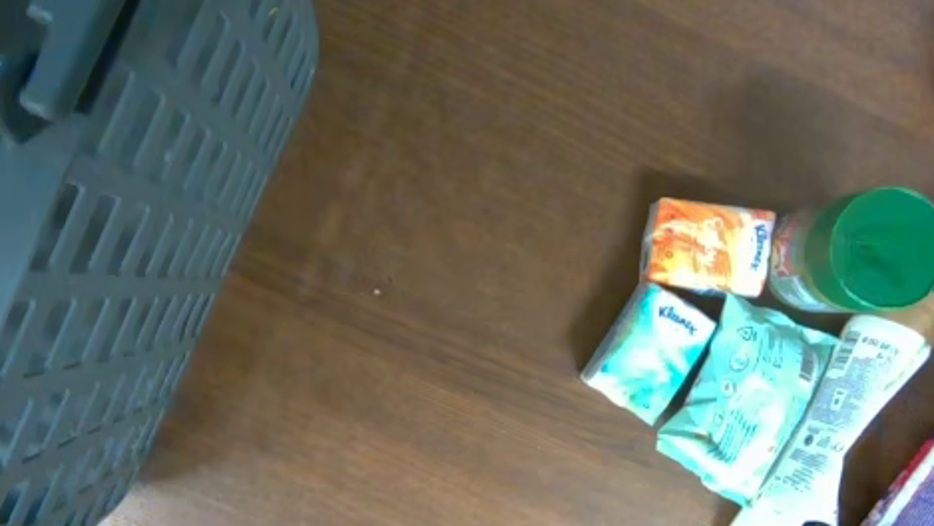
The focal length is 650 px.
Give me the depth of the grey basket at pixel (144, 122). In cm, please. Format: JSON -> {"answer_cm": 20.7}
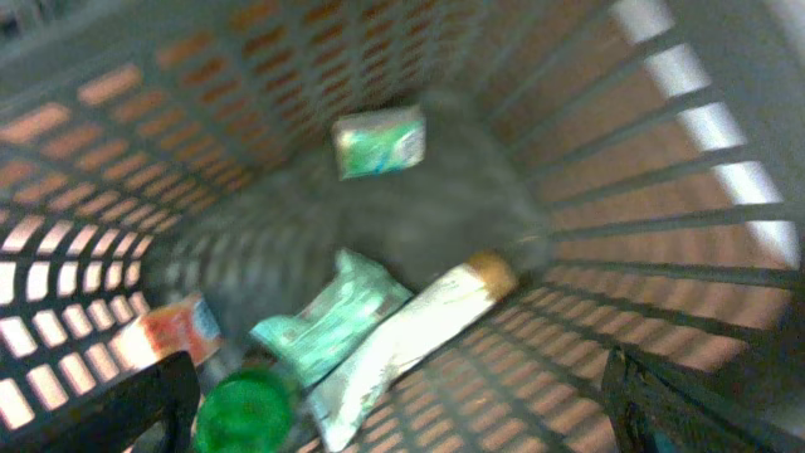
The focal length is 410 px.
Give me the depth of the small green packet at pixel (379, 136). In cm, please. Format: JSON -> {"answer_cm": 36.3}
